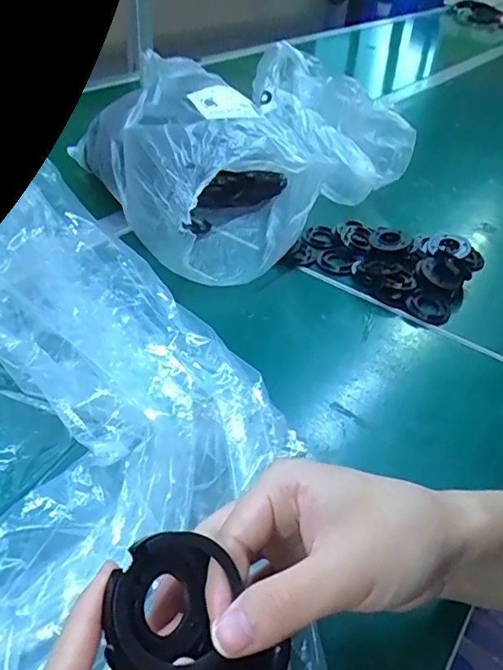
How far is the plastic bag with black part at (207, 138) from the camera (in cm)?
60.7
